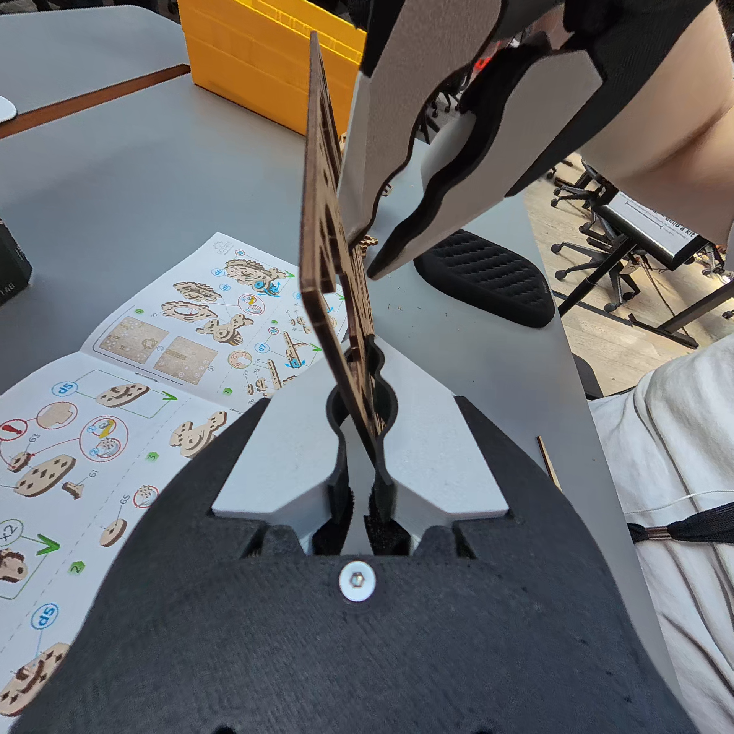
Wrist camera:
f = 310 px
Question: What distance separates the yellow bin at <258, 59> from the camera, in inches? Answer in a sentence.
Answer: From where the picture was taken, the yellow bin at <258, 59> is about 15.2 in away.

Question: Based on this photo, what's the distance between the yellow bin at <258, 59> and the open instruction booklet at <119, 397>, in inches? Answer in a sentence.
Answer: Going straight from the yellow bin at <258, 59> to the open instruction booklet at <119, 397> covers 17.9 in.

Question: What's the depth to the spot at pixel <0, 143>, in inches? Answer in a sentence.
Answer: In camera coordinates, the spot at pixel <0, 143> has a depth of 10.0 in.

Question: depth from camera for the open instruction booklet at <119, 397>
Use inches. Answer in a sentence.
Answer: From the lens, the open instruction booklet at <119, 397> is about 6.6 in away.

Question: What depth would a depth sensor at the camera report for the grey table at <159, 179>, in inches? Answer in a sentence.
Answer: The z-distance from the camera to the grey table at <159, 179> is 11.6 in.

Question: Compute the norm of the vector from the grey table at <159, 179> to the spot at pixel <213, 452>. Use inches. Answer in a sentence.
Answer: The direct distance between the grey table at <159, 179> and the spot at pixel <213, 452> works out to 13.2 in.

